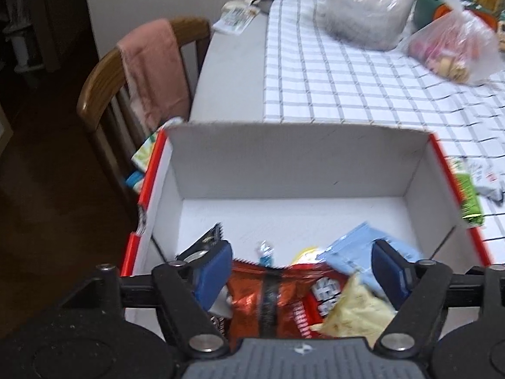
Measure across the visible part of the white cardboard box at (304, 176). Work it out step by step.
True size ~ 12.8 cm
Endpoints: (304, 123), (305, 247)
Size in pixels = sqrt((305 - 304)**2 + (247 - 123)**2) = 124 px
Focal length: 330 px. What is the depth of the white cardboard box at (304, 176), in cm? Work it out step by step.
Distance from the camera = focal length * true size / size in pixels = 330 * 12.8 / 124 = 34.1 cm
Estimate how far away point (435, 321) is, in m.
0.066
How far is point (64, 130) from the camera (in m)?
1.446
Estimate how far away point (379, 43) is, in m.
0.670
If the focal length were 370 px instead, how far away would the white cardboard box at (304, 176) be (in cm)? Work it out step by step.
Distance from the camera = focal length * true size / size in pixels = 370 * 12.8 / 124 = 38.2 cm
